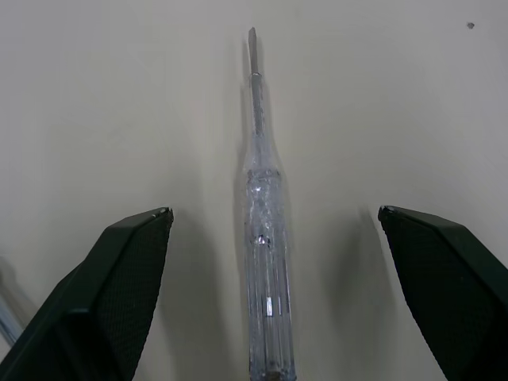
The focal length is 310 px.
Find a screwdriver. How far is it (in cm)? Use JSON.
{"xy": [271, 337], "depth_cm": 9.4}
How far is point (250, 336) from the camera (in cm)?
9.7
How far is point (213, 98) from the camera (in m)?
0.132
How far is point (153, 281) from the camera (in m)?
0.084
